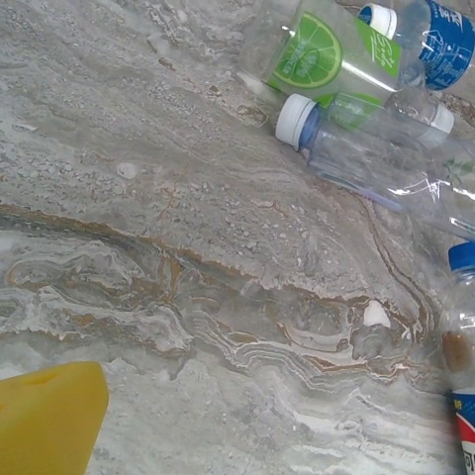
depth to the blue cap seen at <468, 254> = 26.2 centimetres
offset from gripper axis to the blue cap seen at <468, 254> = Right: 11.8 centimetres / down: 5.2 centimetres
